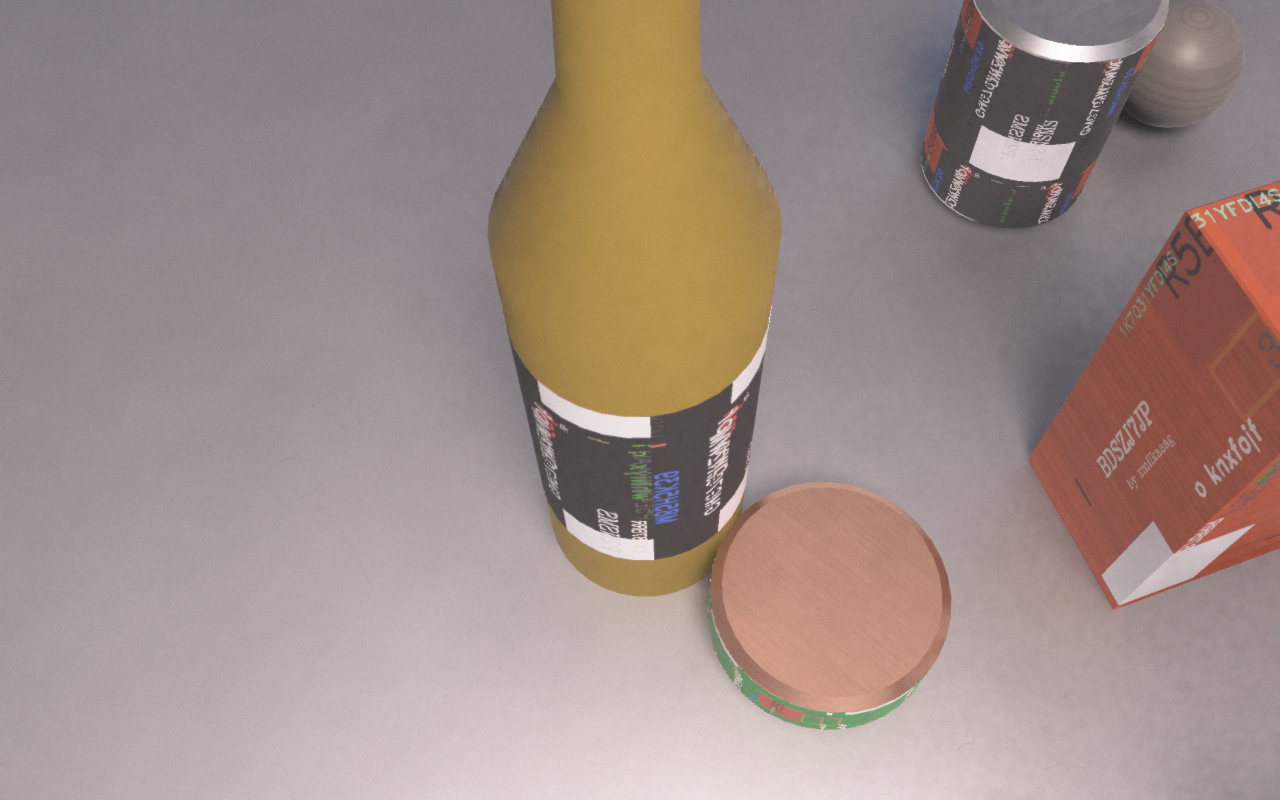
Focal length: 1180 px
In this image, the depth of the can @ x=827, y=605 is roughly 41 cm.
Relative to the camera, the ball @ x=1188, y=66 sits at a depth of 51 cm.
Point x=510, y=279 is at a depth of 29 cm.
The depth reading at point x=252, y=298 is 52 cm.
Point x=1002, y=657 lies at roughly 44 cm from the camera.
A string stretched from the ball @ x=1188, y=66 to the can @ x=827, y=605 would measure 29 cm.
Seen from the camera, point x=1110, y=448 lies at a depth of 41 cm.
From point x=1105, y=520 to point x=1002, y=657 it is 6 cm.
